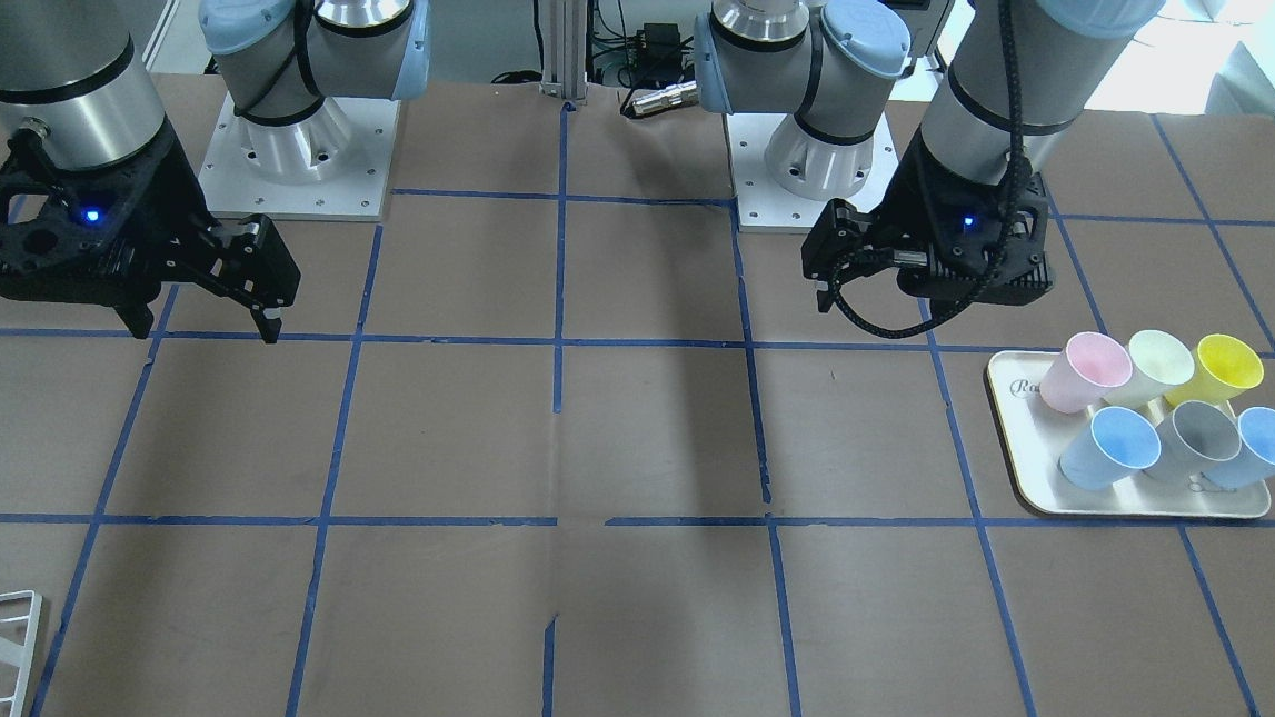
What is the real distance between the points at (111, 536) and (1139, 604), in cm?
110.5
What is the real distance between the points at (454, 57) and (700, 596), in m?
1.996
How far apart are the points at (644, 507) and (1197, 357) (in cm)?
67.4
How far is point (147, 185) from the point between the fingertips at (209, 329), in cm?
15.9
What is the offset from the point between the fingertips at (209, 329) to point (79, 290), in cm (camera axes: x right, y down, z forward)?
2.1, -0.3, -16.7
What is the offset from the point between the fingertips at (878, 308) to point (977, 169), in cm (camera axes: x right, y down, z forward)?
-0.3, -5.7, -17.7
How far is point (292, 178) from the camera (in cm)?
105.4
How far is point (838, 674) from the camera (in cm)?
78.9
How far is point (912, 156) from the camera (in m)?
0.489
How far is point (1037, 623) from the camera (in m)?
0.822
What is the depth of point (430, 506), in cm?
85.9
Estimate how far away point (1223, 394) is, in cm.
90.8
